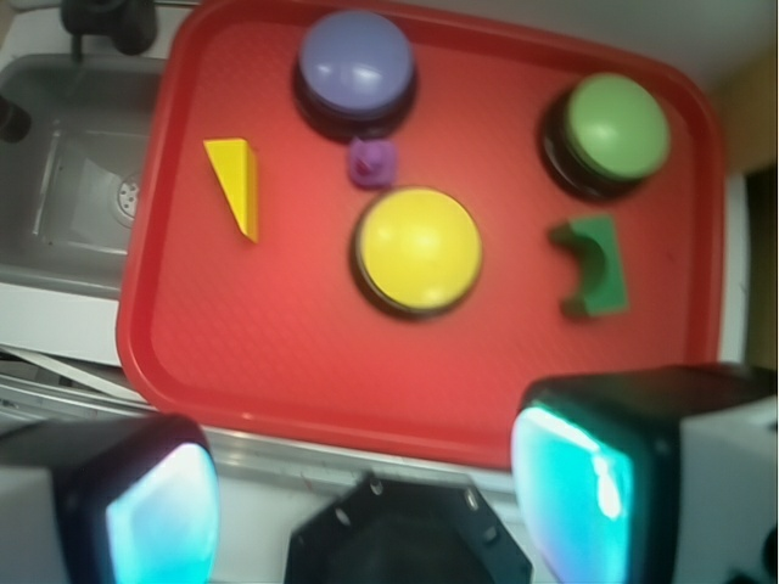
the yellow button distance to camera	0.242 metres
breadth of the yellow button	0.076 metres
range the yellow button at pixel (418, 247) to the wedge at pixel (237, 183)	0.116 metres
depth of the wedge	0.241 metres
